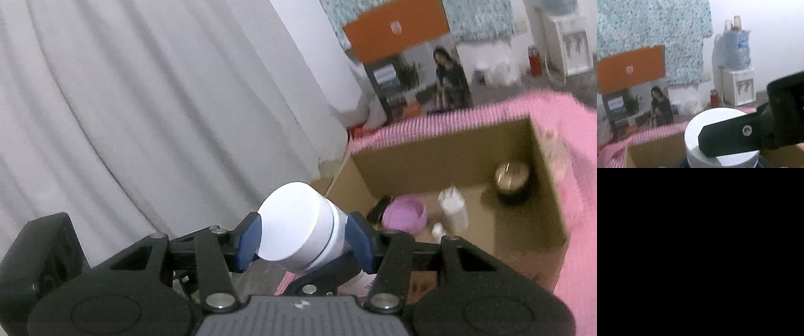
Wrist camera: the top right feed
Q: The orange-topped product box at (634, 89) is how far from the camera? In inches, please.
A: approx. 47.5 inches
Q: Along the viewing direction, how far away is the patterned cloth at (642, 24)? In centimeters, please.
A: approx. 178.1 centimeters
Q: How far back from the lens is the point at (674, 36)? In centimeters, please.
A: approx. 189.0 centimeters
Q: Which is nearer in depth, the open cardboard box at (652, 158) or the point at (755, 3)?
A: the open cardboard box at (652, 158)
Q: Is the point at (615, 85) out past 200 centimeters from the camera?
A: no
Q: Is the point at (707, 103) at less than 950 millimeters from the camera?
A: no
